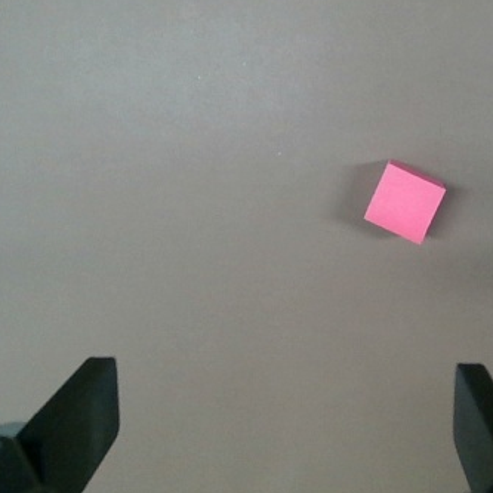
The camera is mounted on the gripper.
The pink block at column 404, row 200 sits 39.9 centimeters from the gripper's fingertips.
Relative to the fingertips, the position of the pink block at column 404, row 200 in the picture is higher.
